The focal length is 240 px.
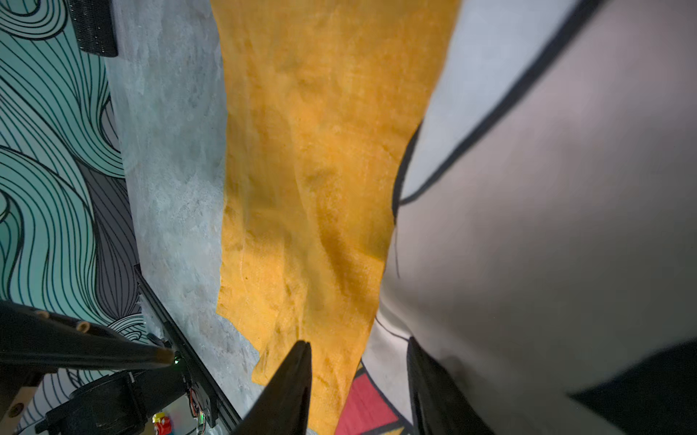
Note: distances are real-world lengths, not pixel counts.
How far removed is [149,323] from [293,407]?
708 mm

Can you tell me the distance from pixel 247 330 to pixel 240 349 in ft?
0.224

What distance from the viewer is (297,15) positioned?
111 mm

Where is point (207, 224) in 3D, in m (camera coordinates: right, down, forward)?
(-0.168, 0.010, 0.284)

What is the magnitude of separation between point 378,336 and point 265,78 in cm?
14.6

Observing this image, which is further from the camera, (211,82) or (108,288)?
(108,288)

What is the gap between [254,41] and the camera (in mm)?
136

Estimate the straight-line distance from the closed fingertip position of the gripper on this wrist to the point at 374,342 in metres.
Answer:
0.043

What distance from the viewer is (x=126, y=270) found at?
1.942 feet

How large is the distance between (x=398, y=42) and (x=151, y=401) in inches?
21.54

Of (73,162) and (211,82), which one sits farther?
(73,162)

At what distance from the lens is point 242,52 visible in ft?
0.480

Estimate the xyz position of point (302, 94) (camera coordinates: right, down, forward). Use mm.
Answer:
(-23, -54, 117)

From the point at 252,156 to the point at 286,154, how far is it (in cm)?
4.1

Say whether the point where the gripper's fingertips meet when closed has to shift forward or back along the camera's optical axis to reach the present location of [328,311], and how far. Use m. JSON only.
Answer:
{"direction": "forward", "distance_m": 0.049}

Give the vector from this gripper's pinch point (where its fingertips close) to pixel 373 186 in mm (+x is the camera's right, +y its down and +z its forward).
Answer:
(9, -62, 10)

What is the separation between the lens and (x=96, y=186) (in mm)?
514

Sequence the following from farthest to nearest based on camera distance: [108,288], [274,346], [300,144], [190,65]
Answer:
[108,288]
[190,65]
[274,346]
[300,144]

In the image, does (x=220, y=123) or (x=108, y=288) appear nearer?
(x=220, y=123)

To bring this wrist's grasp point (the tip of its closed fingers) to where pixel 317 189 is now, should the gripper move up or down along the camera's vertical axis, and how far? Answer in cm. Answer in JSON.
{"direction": "up", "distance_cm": 6.3}

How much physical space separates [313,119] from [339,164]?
24mm

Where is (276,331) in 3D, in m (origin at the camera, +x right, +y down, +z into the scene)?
(-0.061, 0.088, 0.199)

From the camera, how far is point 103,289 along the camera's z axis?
57.0 cm

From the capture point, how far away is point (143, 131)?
370 mm

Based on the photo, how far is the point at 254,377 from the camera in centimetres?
24.8

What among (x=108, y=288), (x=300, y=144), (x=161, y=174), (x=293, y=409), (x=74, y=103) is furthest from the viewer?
(x=108, y=288)

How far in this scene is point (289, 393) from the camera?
0.072m
